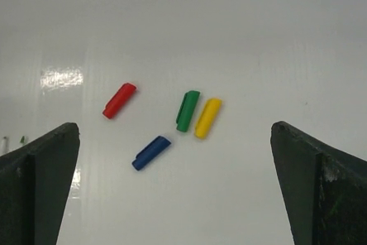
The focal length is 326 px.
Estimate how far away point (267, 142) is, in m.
0.312
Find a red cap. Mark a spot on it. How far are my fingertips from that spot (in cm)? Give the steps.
Where the fingertips would meet: at (174, 130), depth ≈ 15.0 cm
Red cap: at (119, 100), depth ≈ 32.5 cm
Ahead = object depth − fingertip depth = 32.5 − 15.0 = 17.5 cm
Right of the fingertips ≈ -5.6 cm
Down from the fingertips ≈ -1.1 cm
Total distance = √(ahead² + right² + down²) = √(17.5² + (-5.6)² + (-1.1)²) = 18.4 cm
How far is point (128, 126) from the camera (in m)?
0.326
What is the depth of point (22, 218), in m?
0.096
